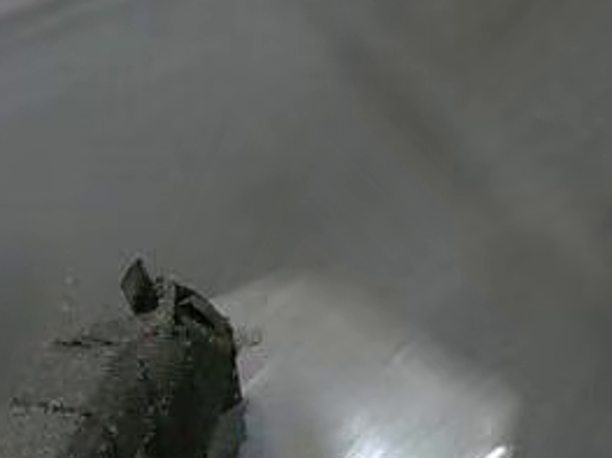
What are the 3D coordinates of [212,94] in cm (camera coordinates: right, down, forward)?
(-1.6, -2.4, 17.4)

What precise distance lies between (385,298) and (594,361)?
31mm

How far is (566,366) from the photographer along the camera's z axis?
12.4cm

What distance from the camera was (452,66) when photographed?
170mm

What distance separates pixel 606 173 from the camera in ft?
0.485

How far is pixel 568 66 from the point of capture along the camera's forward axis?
0.165m

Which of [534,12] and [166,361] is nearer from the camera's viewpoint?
[166,361]

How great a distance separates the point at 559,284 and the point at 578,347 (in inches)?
0.45

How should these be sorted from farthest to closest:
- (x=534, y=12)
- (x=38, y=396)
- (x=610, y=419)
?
1. (x=534, y=12)
2. (x=610, y=419)
3. (x=38, y=396)

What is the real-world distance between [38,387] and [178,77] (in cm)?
10.6

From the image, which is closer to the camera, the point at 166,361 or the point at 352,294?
the point at 166,361

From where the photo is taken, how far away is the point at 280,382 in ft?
0.416

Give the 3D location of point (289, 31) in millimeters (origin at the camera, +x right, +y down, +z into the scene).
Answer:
(-2, -37, 182)

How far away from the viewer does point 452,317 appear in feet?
0.434

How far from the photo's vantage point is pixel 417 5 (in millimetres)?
181

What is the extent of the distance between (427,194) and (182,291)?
0.059 m

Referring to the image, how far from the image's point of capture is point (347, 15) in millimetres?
182

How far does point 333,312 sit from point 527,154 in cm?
4.4

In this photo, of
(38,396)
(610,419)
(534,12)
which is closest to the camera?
(38,396)

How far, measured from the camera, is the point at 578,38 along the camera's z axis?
0.555 feet

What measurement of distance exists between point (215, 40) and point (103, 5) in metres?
0.025

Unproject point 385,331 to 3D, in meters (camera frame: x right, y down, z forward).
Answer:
(0.011, 0.014, 0.132)

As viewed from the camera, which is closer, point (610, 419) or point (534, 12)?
point (610, 419)
